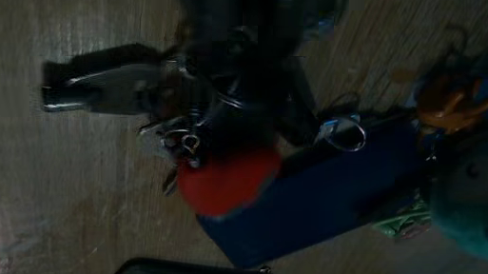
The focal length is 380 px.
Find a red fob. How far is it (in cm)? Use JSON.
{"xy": [227, 177], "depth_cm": 13.5}
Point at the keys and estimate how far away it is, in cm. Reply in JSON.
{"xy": [192, 121], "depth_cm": 12.7}
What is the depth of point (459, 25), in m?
0.14
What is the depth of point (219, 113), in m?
0.12
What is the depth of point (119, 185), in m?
0.15
